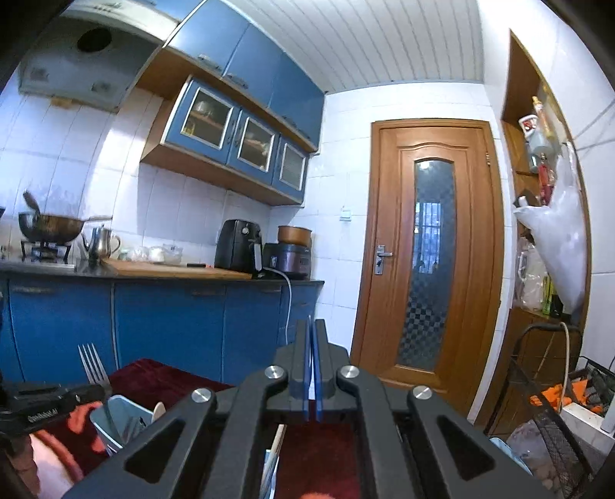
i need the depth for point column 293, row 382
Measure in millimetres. 77 mm
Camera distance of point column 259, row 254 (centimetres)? 121.9 cm
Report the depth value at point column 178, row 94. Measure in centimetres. 75.3 cm
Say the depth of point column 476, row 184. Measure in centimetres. 107.7 cm
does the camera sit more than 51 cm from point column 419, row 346 Yes
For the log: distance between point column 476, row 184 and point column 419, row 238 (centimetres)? 51.1 cm
